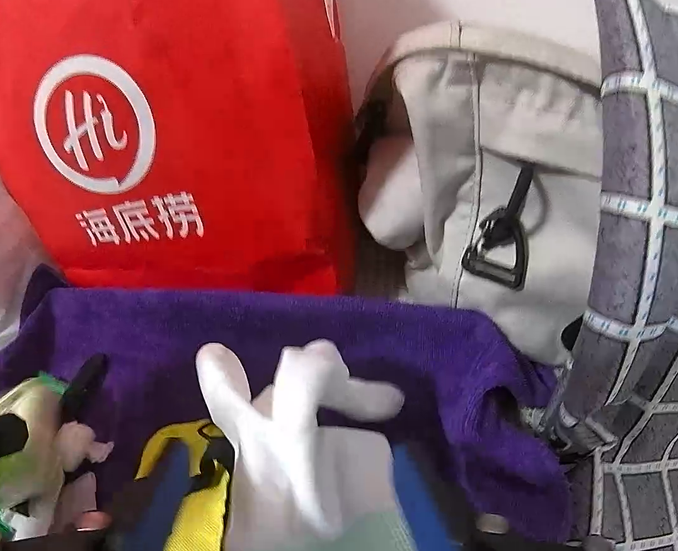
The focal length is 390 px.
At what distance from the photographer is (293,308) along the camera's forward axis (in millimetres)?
218

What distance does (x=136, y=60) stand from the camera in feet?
0.465

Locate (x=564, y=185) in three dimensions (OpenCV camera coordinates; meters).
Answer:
(0.103, -0.045, 0.153)

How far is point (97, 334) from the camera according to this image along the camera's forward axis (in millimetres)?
245

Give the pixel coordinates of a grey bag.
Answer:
(486, 170)

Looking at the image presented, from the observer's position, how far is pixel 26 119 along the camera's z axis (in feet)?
0.527

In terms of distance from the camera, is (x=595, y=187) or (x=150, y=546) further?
(x=595, y=187)

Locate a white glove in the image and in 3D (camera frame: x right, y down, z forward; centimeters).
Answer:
[304, 453], at (-1.0, 5.4, 10.8)

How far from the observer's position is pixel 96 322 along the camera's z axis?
0.806ft

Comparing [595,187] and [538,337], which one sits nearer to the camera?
[595,187]

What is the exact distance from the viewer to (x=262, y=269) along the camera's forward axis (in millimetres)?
218

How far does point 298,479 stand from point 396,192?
0.155 m

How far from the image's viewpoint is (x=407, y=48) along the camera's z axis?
16.1cm

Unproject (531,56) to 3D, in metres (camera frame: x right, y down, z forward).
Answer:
(0.084, -0.097, 0.133)

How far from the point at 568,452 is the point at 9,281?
0.402m

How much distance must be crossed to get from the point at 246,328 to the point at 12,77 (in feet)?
0.707

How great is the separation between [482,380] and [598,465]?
0.225 ft

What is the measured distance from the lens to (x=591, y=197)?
146mm
